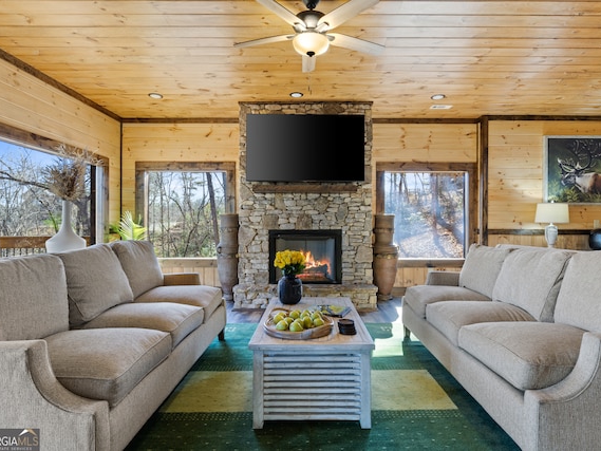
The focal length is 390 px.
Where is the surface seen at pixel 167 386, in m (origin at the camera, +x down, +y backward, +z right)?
(0.90, -2.17, -0.74)

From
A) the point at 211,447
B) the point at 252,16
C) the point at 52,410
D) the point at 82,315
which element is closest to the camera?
the point at 52,410

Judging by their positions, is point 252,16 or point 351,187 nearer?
point 252,16

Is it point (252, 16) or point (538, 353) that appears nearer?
point (538, 353)

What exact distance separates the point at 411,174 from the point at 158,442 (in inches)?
185

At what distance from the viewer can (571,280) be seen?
2.18 meters

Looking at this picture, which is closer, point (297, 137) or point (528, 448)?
point (528, 448)

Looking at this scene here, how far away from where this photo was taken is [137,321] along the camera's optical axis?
7.71ft

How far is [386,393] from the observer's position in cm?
243

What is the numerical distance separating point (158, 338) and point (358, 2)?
220cm

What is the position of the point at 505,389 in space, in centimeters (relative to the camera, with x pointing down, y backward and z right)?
(77, -178, 96)

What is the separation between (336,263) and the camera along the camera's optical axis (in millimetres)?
4896

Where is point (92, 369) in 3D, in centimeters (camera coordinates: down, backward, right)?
(60, -163, -87)

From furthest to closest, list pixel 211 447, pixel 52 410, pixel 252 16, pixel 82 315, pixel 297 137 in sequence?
1. pixel 297 137
2. pixel 252 16
3. pixel 82 315
4. pixel 211 447
5. pixel 52 410

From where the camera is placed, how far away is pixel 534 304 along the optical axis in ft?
7.79

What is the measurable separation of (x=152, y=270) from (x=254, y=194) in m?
1.87

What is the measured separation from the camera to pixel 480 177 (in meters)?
5.35

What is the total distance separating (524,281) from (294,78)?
114 inches

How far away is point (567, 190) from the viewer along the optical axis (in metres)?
5.22

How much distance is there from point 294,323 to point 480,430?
1.11m

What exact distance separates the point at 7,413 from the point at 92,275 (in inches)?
43.8

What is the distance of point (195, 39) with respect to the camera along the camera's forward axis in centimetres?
316

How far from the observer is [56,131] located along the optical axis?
4136 millimetres
